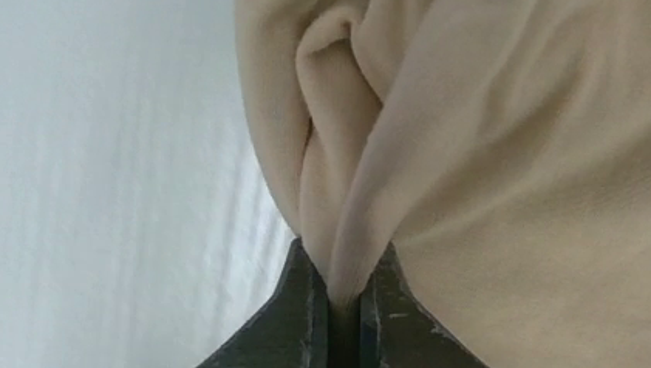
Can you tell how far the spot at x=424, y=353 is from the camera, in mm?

Around 84 mm.

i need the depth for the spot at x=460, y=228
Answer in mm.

Around 163 mm.

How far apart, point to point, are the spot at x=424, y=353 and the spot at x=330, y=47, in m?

Around 0.085 m.

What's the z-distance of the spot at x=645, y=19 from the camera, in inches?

Around 6.2 in.

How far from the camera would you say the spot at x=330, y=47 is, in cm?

Around 15.0 cm.

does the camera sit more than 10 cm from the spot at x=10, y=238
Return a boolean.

True

